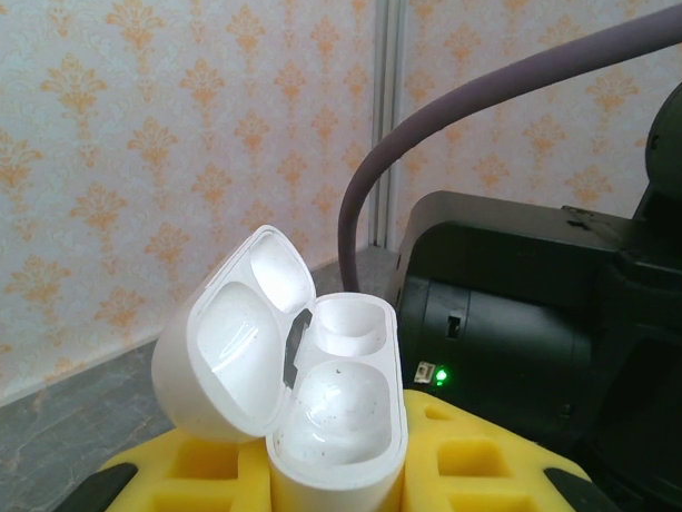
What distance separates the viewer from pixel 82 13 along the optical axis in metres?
0.41

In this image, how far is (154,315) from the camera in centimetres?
55.2

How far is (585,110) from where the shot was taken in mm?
582

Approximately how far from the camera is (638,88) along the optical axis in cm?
53.8

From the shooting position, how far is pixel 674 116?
0.440 ft

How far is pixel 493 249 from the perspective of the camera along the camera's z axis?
0.12 m

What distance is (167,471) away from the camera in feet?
0.20

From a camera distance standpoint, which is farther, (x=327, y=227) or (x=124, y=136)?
(x=327, y=227)

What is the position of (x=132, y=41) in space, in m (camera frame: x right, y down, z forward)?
(-0.219, -0.225, 0.453)

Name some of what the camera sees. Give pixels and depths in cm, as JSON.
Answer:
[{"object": "white charging case", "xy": [339, 415], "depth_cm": 7.2}]

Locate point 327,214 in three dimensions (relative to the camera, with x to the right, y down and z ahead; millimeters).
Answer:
(-23, -72, 755)

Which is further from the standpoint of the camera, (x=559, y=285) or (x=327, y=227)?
(x=327, y=227)

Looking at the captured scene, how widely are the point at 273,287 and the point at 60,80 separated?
17.61 inches

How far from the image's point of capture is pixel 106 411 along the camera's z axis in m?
0.41

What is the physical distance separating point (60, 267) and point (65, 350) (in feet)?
0.32

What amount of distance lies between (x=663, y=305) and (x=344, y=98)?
2.176 feet

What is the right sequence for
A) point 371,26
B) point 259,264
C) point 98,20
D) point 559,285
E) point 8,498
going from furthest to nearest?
point 371,26, point 98,20, point 8,498, point 559,285, point 259,264

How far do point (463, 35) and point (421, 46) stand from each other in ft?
0.24
